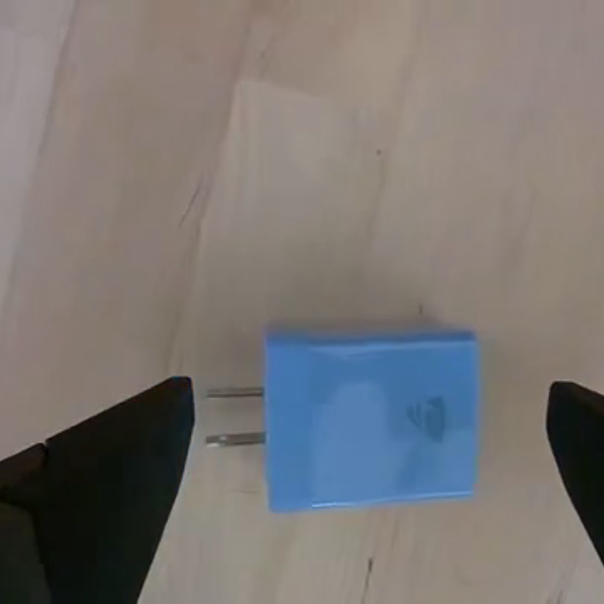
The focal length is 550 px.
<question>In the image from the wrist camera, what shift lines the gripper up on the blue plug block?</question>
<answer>Right: 4 mm and down: 18 mm</answer>
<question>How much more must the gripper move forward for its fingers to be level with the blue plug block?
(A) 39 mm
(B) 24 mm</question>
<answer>B</answer>
